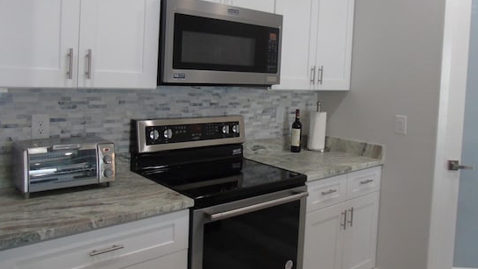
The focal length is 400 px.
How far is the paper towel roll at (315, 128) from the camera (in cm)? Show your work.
Opposite edges: (319, 111), (315, 151)
Physical span: about 28.5 cm
Span in pixels = sqrt((319 - 315)^2 + (151 - 111)^2) = 40 px
Depth = focal length * physical span / span in pixels = 400 * 28.5 / 40 = 285.0 cm
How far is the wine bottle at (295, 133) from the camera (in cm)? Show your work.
Opposite edges: (297, 108), (295, 152)
Physical span: about 30.1 cm
Span in pixels = sqrt((297 - 295)^2 + (152 - 108)^2) = 44 px
Depth = focal length * physical span / span in pixels = 400 * 30.1 / 44 = 273.6 cm
